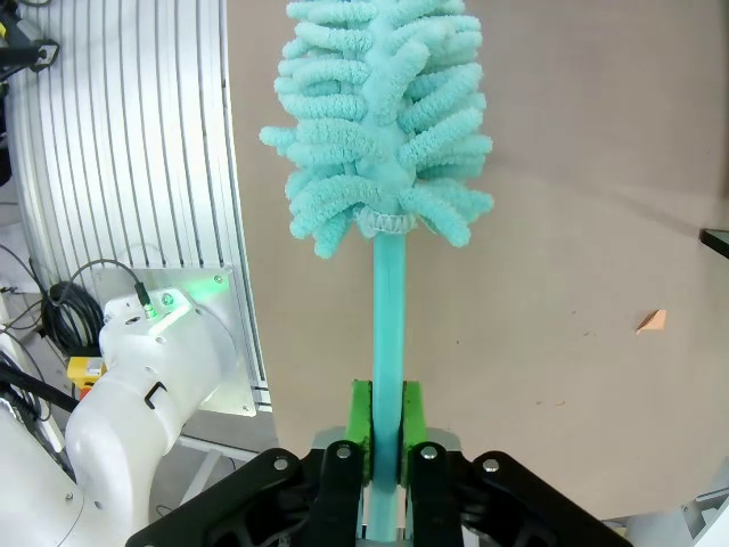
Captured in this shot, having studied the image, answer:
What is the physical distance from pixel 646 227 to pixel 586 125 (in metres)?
0.10

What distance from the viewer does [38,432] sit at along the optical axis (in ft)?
1.87

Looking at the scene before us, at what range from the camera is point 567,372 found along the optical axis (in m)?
0.34

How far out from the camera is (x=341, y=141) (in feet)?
0.35

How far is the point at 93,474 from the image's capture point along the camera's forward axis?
304mm

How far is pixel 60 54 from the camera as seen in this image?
0.40 m

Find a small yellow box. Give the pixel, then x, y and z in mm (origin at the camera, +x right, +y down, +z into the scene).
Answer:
(81, 369), at (-438, 134, 525)

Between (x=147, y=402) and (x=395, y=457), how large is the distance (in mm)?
357

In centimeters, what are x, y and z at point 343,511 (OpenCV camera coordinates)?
(-0.4, 5.0, 8.1)

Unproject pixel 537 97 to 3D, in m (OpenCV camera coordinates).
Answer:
(0.123, -0.132, 0.253)

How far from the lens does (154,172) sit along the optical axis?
0.46 m

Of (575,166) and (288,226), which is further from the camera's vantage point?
(288,226)

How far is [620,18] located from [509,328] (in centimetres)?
26.8

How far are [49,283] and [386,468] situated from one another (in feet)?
2.31

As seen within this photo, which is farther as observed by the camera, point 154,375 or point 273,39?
point 154,375

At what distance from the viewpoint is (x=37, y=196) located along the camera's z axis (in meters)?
0.50

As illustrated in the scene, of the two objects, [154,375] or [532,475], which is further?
[154,375]

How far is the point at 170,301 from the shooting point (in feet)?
1.64
